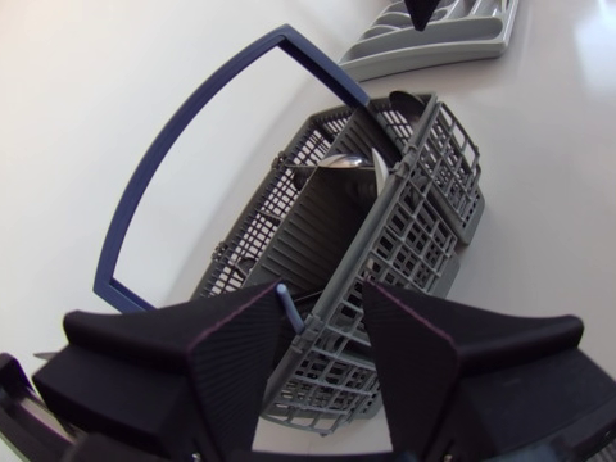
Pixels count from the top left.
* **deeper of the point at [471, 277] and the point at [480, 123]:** The point at [480, 123].
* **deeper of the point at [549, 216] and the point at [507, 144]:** The point at [507, 144].
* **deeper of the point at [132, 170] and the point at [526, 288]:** The point at [132, 170].
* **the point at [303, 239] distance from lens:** 8.2 in.
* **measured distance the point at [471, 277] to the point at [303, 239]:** 5.3 in.
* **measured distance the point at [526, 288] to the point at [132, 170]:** 28.7 in.
